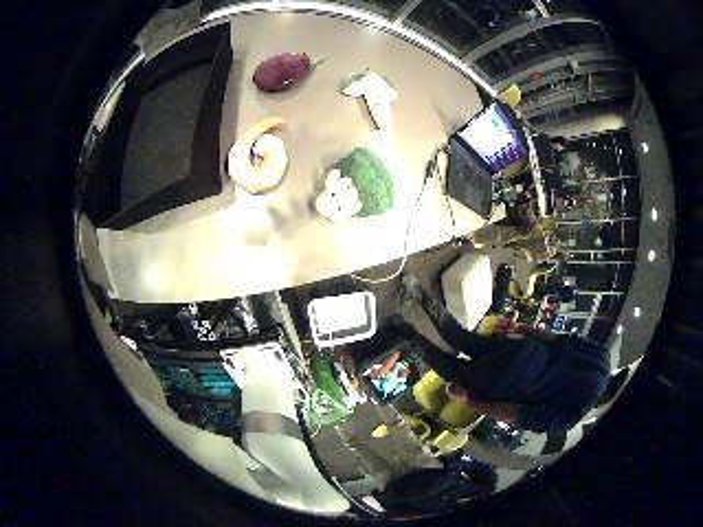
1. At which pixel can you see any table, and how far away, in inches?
(x=330, y=110), 14.5 inches
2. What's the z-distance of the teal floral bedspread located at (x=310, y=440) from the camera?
I can't tell, because I don't see any teal floral bedspread.
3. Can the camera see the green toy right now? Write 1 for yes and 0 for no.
1
